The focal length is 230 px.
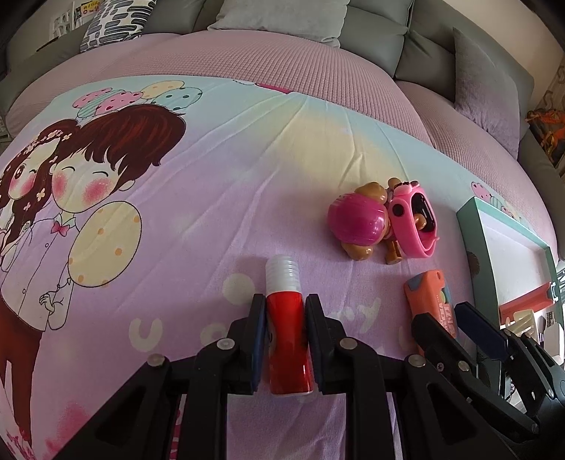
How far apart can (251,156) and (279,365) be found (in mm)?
147

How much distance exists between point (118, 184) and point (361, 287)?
19.0cm

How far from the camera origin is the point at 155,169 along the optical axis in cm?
15.0

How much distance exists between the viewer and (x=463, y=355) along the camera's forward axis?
7.3 cm

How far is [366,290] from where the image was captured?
0.14 meters

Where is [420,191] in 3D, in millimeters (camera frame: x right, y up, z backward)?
(100, 29, -143)

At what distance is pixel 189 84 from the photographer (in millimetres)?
232

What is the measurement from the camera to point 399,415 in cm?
5.1

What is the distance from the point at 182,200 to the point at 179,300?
6.6cm

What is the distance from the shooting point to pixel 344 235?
130 mm

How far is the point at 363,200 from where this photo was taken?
125 mm

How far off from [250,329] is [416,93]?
775mm

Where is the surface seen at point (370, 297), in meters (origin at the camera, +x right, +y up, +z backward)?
(0.056, -0.042, -0.133)

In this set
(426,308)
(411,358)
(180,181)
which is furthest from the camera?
(180,181)

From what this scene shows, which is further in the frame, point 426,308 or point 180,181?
point 180,181

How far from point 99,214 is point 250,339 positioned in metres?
0.14

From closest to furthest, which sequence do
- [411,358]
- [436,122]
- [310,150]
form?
1. [411,358]
2. [310,150]
3. [436,122]

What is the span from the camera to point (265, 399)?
0.306 feet

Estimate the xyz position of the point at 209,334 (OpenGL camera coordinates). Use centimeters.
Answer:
(-3.9, -5.4, -10.6)

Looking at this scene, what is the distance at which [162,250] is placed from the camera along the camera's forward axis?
12.3cm

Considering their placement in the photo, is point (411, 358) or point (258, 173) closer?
point (411, 358)

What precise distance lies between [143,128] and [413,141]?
322 millimetres
